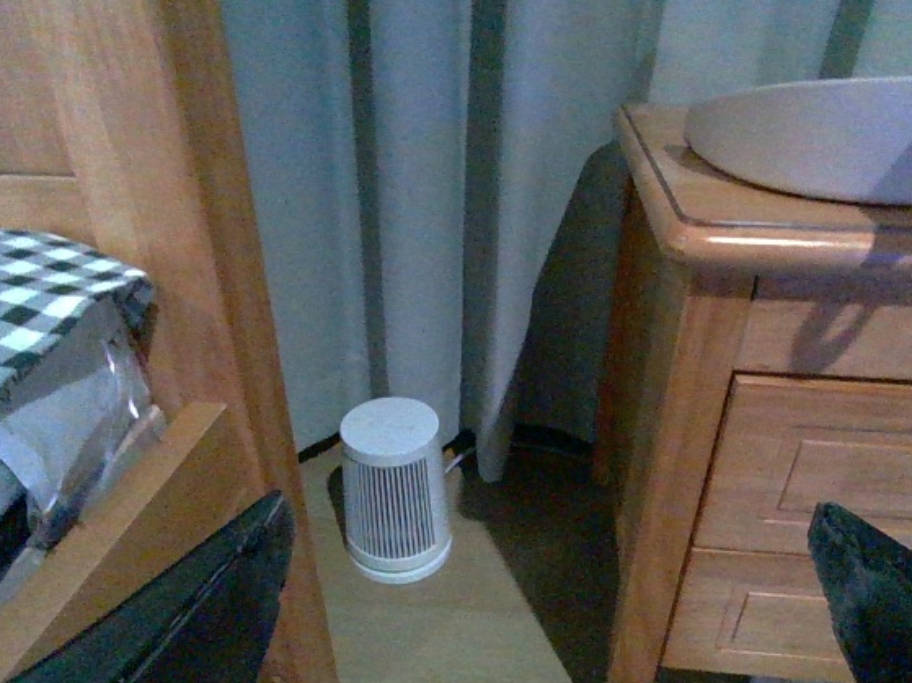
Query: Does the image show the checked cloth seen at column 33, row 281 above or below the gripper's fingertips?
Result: above
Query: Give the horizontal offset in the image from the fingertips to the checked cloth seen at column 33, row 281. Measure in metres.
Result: 0.217 metres to the left
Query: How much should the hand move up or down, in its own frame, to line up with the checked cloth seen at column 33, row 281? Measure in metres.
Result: 0.036 metres down
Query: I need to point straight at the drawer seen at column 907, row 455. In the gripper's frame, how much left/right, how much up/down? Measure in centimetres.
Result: 25.4 centimetres to the right, then 17.3 centimetres down
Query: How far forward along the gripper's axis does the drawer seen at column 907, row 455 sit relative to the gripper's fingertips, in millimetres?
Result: 252 millimetres
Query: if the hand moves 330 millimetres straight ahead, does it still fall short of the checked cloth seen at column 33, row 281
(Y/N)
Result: N
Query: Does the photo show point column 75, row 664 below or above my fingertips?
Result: below
